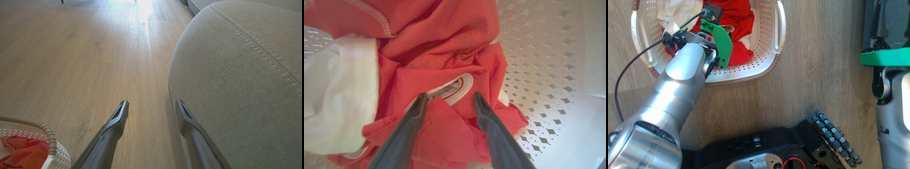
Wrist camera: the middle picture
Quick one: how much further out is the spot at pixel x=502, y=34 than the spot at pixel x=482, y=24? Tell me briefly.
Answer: 4.4 centimeters farther.
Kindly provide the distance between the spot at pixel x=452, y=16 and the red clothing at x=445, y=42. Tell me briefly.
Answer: About 2.1 centimeters apart.
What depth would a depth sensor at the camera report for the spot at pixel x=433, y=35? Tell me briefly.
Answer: Somewhere near 9.4 centimeters.
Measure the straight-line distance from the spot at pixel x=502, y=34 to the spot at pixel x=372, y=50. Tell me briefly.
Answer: It's about 13.6 centimeters.
